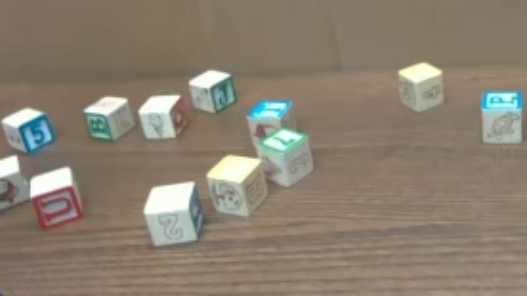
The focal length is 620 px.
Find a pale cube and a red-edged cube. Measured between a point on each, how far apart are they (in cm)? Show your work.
Pale cube: at (233, 180), depth ≈ 43.4 cm
Red-edged cube: at (56, 191), depth ≈ 45.4 cm
Gap across the image ≈ 13.5 cm
Depth gap = 45.4 - 43.4 = 2.0 cm
Total distance = √(gap across the image² + depth gap²) = √(13.5² + 2.0²) = 13.6 cm
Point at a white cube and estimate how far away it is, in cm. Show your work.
Pixel: (174, 214)
Opposite edges: (169, 186), (178, 243)
Size in pixels = √((178 - 169)² + (243 - 186)²) = 58 px
True size ≈ 3.9 cm
Depth = focal length × true size / size in pixels = 620 × 3.9 / 58 = 41.7 cm
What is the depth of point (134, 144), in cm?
56.7
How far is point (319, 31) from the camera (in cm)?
64.9
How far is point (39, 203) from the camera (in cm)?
45.3
